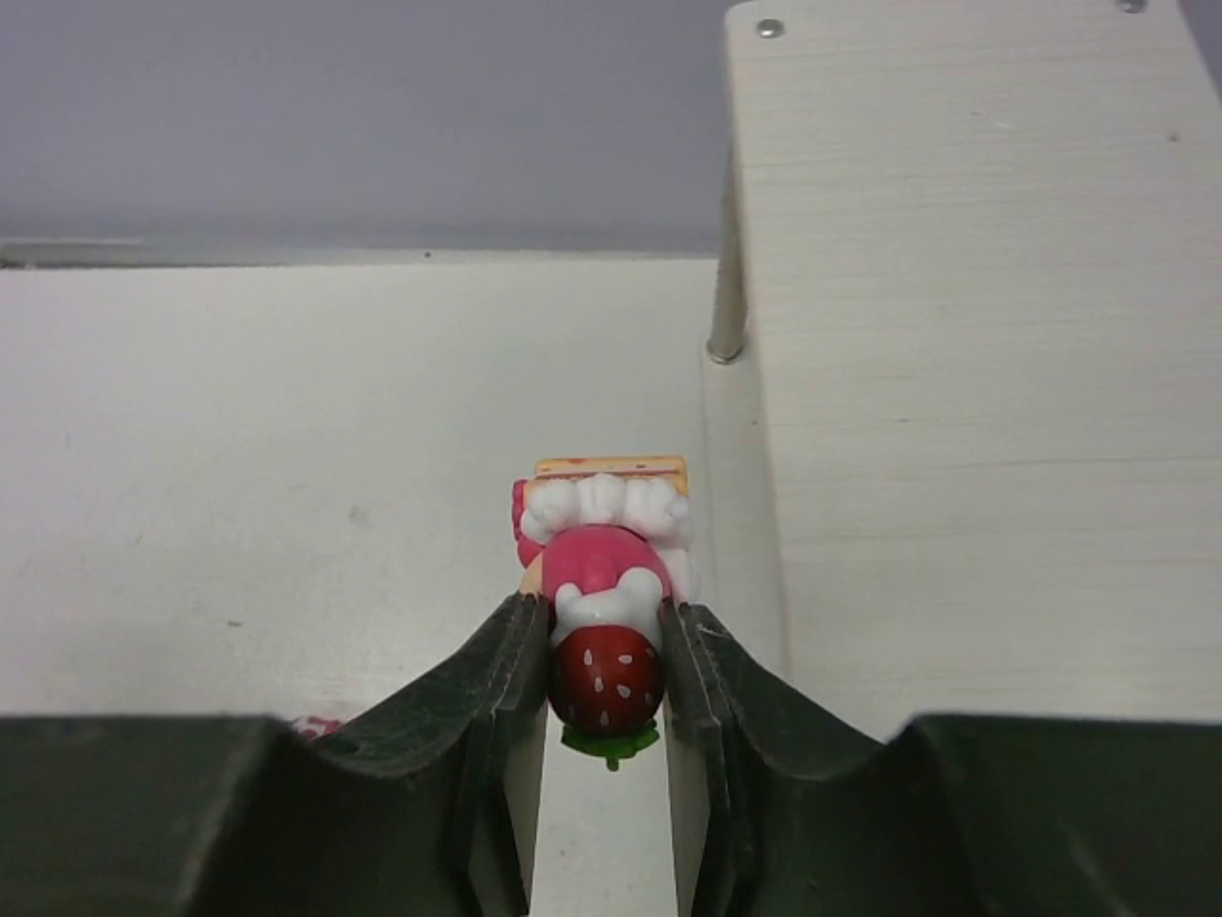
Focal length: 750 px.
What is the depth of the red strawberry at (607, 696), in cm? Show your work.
Real size ~ 1.8 cm
Endpoints: (607, 625), (607, 736)
Apparent size = 736 - 625 = 111 px
Depth = focal length * real size / apparent size = 750 * 1.8 / 111 = 12.2 cm
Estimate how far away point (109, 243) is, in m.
0.77
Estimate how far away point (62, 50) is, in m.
0.57
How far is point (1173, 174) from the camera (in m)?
0.30
